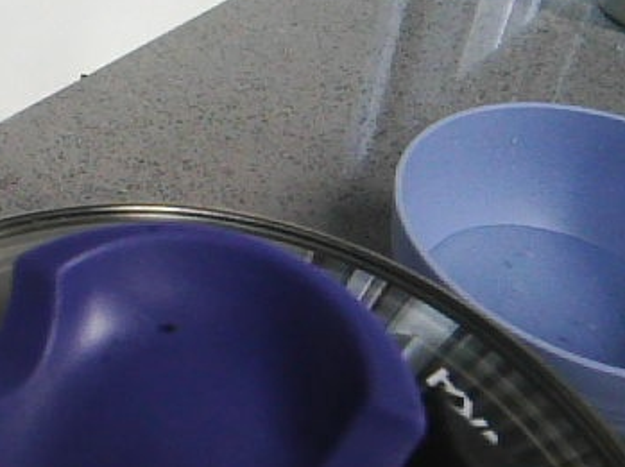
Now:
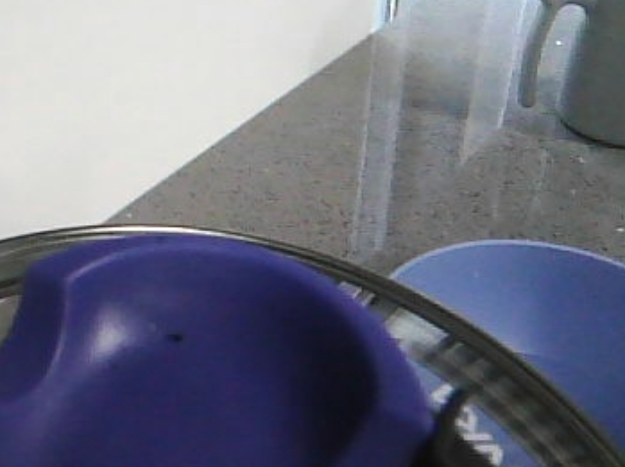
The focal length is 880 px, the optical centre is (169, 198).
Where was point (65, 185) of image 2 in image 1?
[64, 17]
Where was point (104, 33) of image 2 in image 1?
out of view
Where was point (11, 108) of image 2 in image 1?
out of view
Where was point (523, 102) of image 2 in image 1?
out of view
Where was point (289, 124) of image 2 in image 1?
out of view
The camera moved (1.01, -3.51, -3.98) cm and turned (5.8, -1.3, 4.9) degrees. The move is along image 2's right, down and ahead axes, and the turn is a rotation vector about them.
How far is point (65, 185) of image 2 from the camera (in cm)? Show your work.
Match in image 1: (64, 17)
Lens distortion: small
Corrected for the turn = (64, 17) rotated by (-5.8, 1.3, -4.9) degrees = (75, 117)
Disparity in y = 117 − 185 = -68 px
Pixels from centre = 117 − 198 = -81 px
Depth = (focal length × move down − pixels from centre × move ahead) / disparity = (880 × (-3.51) − (-81) × (-3.98)) / (-68) = (-3088.8 − 322.38) / (-68) = -3411.18 / (-68) = 50.2 cm
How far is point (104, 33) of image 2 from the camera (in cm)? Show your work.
Match in image 1: out of view, so can't triangulate
Depth by eye ≈ 48.9 cm
